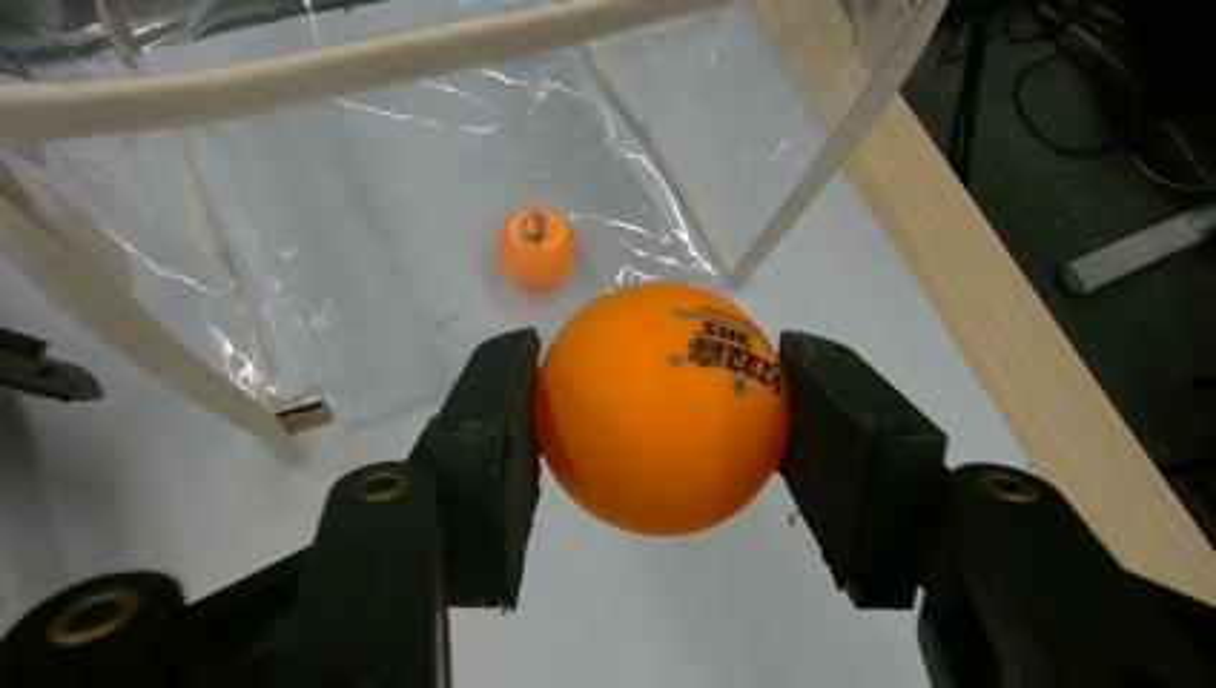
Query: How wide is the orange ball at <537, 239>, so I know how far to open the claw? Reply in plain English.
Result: The orange ball at <537, 239> is approximately 3.7 cm in width.
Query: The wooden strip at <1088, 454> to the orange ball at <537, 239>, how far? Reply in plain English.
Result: The orange ball at <537, 239> lies at a distance from the wooden strip at <1088, 454> of about 35.0 cm.
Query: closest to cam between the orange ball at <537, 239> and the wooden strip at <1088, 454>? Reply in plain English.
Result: Of the orange ball at <537, 239> and the wooden strip at <1088, 454>, the one in front from the camera's view is the orange ball.
